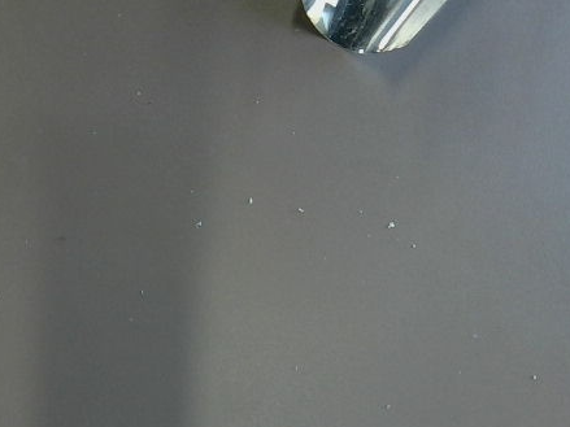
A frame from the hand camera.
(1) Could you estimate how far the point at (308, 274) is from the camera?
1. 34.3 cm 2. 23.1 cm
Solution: 1
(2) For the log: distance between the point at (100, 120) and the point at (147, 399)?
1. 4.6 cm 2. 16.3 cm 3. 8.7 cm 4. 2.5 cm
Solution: 2
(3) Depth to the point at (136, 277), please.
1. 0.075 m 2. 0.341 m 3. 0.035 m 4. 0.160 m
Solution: 2
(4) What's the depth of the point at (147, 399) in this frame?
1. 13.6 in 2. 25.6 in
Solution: 1
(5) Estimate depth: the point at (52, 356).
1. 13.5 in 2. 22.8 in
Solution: 1
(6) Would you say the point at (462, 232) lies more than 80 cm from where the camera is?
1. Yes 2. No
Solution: 2
